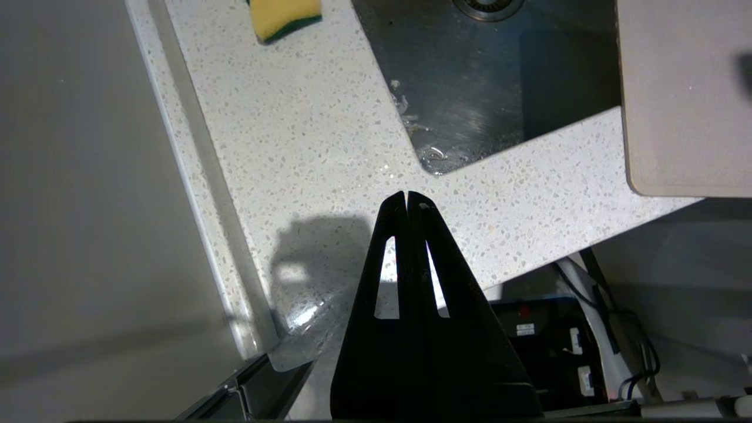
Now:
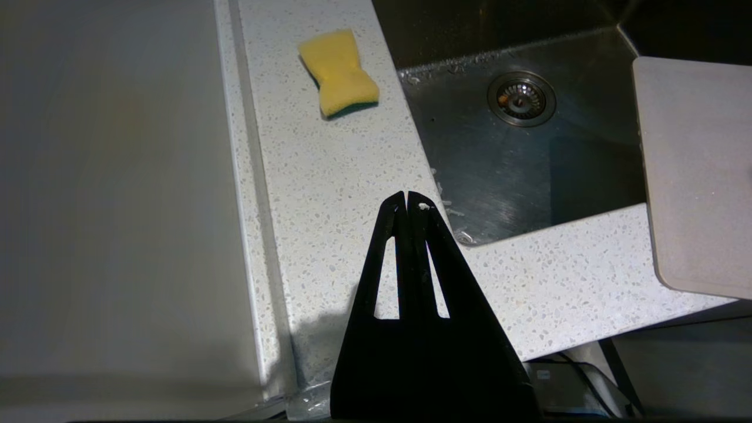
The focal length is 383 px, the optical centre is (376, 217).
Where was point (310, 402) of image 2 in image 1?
[293, 350]
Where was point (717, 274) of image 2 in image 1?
[687, 175]
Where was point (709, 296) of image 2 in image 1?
[677, 198]
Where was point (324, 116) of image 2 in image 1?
[261, 40]
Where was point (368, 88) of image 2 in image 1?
[308, 0]
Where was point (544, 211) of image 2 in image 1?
[516, 115]
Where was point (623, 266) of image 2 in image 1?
[595, 177]
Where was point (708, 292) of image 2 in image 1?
[676, 194]
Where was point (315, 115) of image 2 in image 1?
[250, 40]
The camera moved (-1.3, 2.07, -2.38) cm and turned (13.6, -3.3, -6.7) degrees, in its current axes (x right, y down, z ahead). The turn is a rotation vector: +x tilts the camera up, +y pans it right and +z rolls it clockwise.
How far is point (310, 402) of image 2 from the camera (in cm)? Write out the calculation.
Match in image 1: (293, 350)
Lens distortion: small
Without the rotation = (293, 350) rotated by (-13.6, 3.3, 6.7) degrees = (285, 449)
Disparity in y = 449 - 402 = 47 px
Pixels from centre = 449 - 217 = 232 px
Depth = (focal length * move down - pixels from centre * move ahead) / disparity = (383 * 2.07 - 232 * (-2.38)) / 47 = (792.81 - (-552.16)) / 47 = 1344.97 / 47 = 28.6 cm
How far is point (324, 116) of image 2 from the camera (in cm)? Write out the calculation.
Match in image 1: (261, 40)
Lens distortion: small
Without the rotation = (261, 40) rotated by (-13.6, 3.3, 6.7) degrees = (307, 133)
Disparity in x = 307 - 324 = -17 px
Pixels from centre = 307 - 376 = -69 px
Depth = (focal length * move right - pixels from centre * move ahead) / disparity = (383 * (-1.3) - (-69) * (-2.38)) / (-17) = (-497.9 - 164.22) / (-17) = -662.12 / (-17) = 38.9 cm
